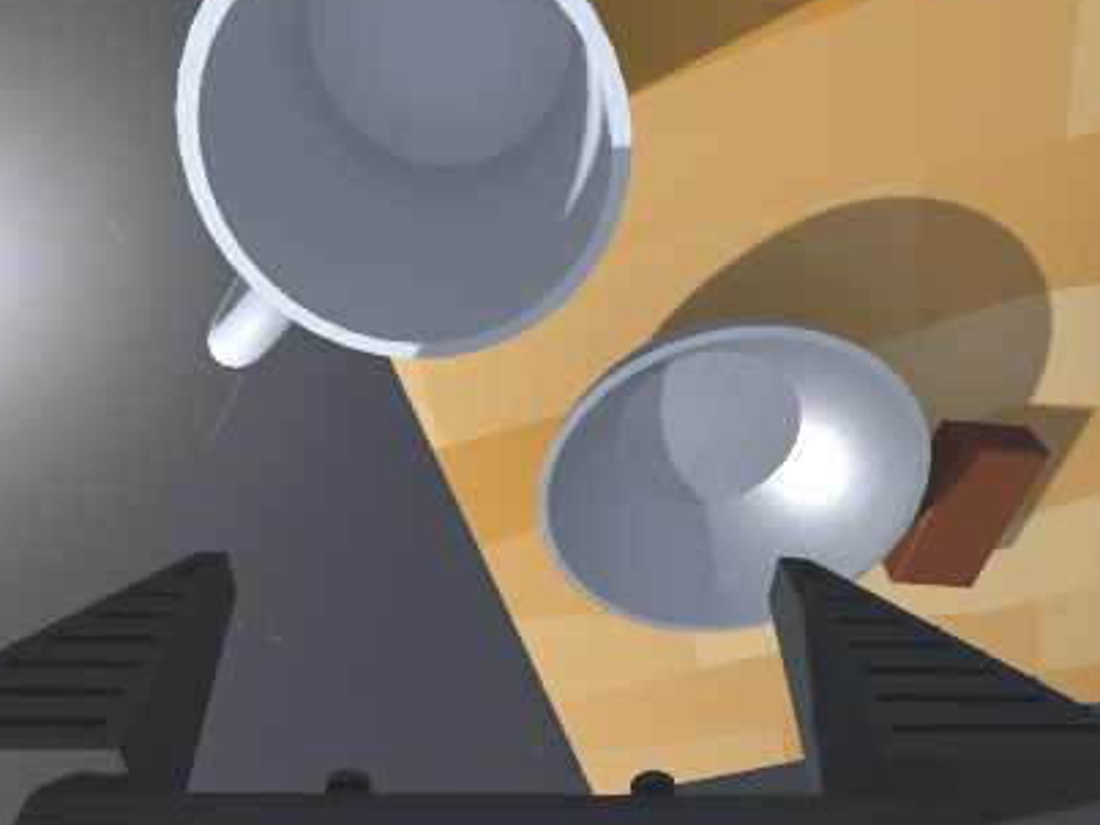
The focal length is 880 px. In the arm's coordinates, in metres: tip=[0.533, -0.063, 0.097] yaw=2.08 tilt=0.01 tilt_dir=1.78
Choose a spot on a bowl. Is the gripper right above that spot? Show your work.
Bowl: pixel (730, 471)
Spot straight below the gripper: (503, 258)
Offset right in the image ≈ 0.075 m
Offset up in the image ≈ -0.071 m
Image right, in the arm's axes = (cos(yaw), sin(yaw)) = (cos(2.08), sin(2.08)) = (-0.487, 0.873)
Image up, in the arm's axes = (-sin(yaw), cos(yaw)) = (-0.873, -0.487)
Move = offset right × image right + offset up × image up = 0.075 × (-0.487, 0.873) + (-0.071) × (-0.873, -0.487) = (0.025, 0.100) m
New position = tip + move = (0.533, -0.063) + (0.025, 0.100) = (0.558, 0.037) m
Length of the move = √(0.025² + 0.100²) = 0.103 m
Lined up (within 0.02 m)? 0.103 ≥ 0.02, so no
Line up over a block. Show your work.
Block: pixel (967, 501)
Spot straight below the gripper: (503, 258)
Offset right in the image ≈ 0.149 m
Offset up in the image ≈ -0.073 m
Image right, in the arm's axes = (cos(yaw), sin(yaw)) = (cos(2.08), sin(2.08)) = (-0.487, 0.873)
Image up, in the arm's axes = (-sin(yaw), cos(yaw)) = (-0.873, -0.487)
Move = offset right × image right + offset up × image up = 0.149 × (-0.487, 0.873) + (-0.073) × (-0.873, -0.487) = (-0.009, 0.166) m
New position = tip + move = (0.533, -0.063) + (-0.009, 0.166) = (0.524, 0.103) m
Length of the move = √((-0.009)² + 0.166²) = 0.166 m
Lined up to begin with (within 0.02 m)? 0.166 ≥ 0.02, so no
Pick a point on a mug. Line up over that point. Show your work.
Mug: pixel (402, 148)
Spot straight below the gripper: (503, 258)
Offset right in the image ≈ -0.026 m
Offset up in the image ≈ 0.031 m
Image right, in the arm's axes = (cos(yaw), sin(yaw)) = (cos(2.08), sin(2.08)) = (-0.487, 0.873)
Image up, in the arm's axes = (-sin(yaw), cos(yaw)) = (-0.873, -0.487)
Move = offset right × image right + offset up × image up = -0.026 × (-0.487, 0.873) + 0.031 × (-0.873, -0.487) = (-0.014, -0.038) m
New position = tip + move = (0.533, -0.063) + (-0.014, -0.038) = (0.519, -0.101) m
Length of the move = √((-0.014)² + (-0.038)²) = 0.040 m
Lined up to begin with (within 0.02 m)? 0.040 ≥ 0.02, so no
